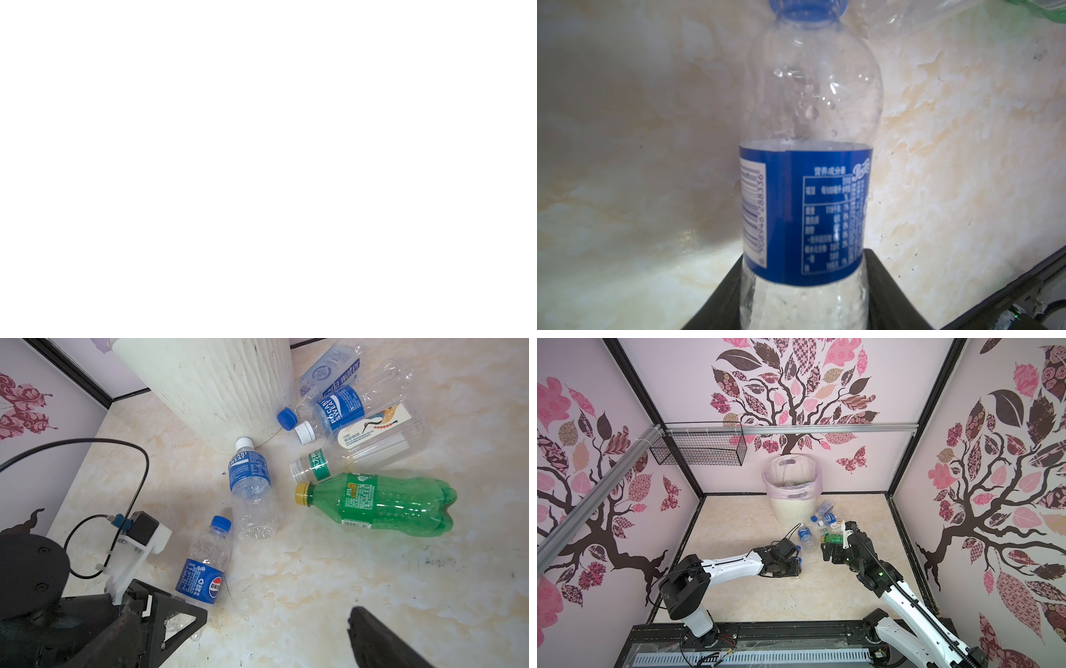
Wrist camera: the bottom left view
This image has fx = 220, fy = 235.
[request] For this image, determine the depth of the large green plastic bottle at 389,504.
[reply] Roughly 24.4 centimeters.
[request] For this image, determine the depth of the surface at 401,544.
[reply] Roughly 27.7 centimeters.
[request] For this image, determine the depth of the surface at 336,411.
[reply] Roughly 30.5 centimeters.
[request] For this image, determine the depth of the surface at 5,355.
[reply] Roughly 49.4 centimeters.
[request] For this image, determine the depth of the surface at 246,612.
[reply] Roughly 30.4 centimeters.
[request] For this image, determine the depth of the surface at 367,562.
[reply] Roughly 28.1 centimeters.
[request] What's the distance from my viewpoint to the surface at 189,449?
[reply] Roughly 46.9 centimeters.
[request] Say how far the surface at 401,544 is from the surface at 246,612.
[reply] Roughly 21.4 centimeters.
